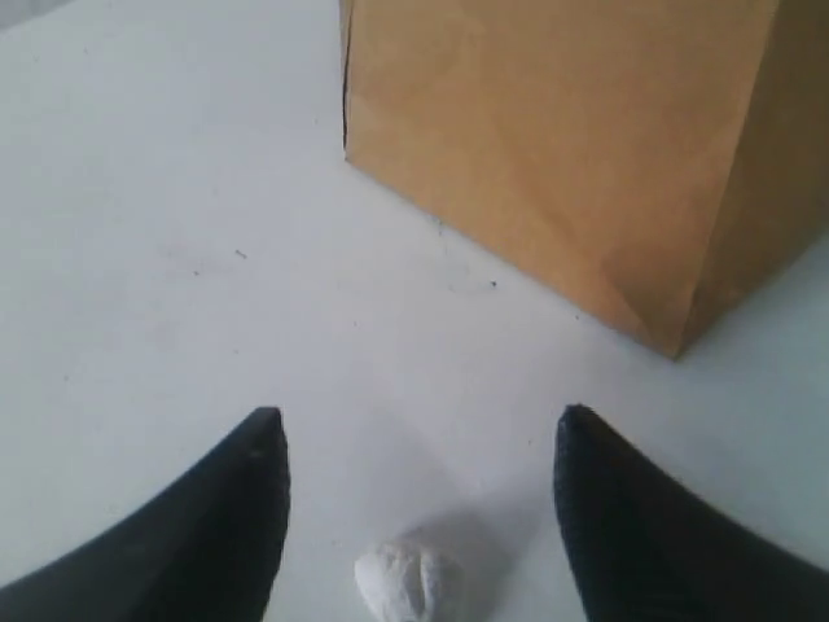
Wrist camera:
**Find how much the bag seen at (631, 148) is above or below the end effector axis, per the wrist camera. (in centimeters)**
up: 5.0

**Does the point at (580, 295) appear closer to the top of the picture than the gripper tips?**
yes

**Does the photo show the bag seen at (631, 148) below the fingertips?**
no

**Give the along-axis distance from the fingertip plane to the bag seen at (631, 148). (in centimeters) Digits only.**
4.2

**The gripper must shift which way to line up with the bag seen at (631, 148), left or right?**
right

